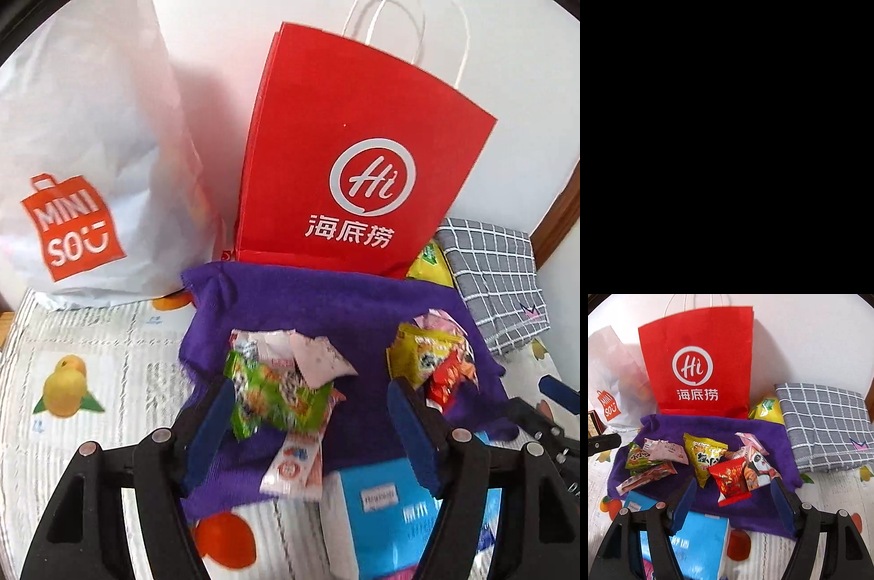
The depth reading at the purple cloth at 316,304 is 310 millimetres.
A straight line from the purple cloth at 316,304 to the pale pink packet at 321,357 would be 99 millimetres long.
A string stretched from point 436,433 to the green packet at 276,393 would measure 124 millimetres.
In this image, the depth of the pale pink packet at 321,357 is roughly 219 millimetres.
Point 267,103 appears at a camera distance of 170 millimetres.
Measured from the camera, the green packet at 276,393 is 177 millimetres away.
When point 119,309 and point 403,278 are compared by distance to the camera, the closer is point 119,309.
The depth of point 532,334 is 346 millimetres.
